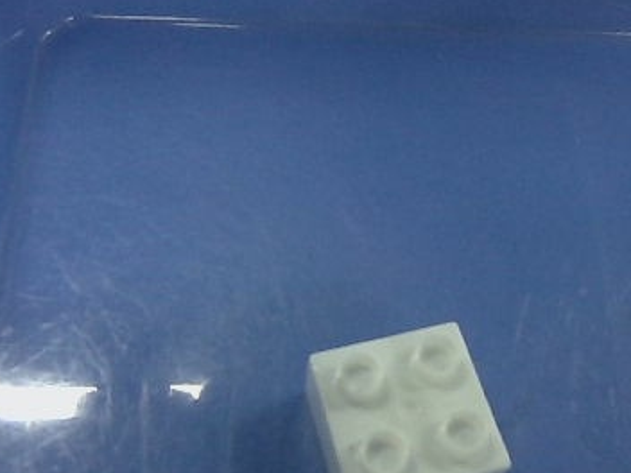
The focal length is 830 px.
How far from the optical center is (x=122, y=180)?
0.698ft

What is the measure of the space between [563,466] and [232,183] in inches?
4.13

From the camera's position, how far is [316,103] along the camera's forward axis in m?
0.230

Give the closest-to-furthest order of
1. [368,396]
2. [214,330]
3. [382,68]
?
1. [368,396]
2. [214,330]
3. [382,68]

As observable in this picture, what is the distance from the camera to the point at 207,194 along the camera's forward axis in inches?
8.33

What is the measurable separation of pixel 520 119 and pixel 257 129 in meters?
0.073

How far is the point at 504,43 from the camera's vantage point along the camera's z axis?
247 mm

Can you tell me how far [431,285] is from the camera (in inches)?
7.90

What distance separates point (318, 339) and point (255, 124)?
0.214 feet

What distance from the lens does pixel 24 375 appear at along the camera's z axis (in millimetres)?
183

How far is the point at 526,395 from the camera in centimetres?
18.6

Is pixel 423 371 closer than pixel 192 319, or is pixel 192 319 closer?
pixel 423 371

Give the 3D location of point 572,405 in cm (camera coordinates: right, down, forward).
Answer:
(5.8, 3.9, 18.5)

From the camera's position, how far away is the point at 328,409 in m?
0.161

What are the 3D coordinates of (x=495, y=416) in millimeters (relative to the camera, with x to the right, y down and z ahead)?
(40, 40, 183)

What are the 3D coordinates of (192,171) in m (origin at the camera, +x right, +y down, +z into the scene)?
(-0.031, -0.017, 0.215)

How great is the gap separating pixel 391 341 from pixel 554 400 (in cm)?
4.5

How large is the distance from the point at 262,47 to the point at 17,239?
8.6 cm

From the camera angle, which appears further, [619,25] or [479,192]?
[619,25]

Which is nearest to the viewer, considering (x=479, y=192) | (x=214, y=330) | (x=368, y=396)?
(x=368, y=396)

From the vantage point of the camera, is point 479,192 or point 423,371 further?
point 479,192

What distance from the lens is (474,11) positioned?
24.5 cm

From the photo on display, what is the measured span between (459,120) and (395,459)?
10.8 centimetres
